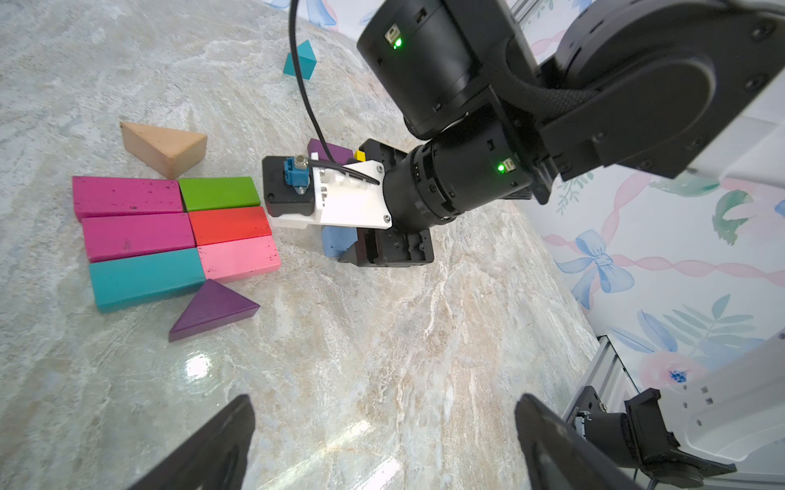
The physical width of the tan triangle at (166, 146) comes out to 3.5 cm.
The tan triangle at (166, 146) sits 22.1 cm from the camera.
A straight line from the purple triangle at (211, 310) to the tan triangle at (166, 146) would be 13.3 cm long.
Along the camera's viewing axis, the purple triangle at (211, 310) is 19.3 cm out.
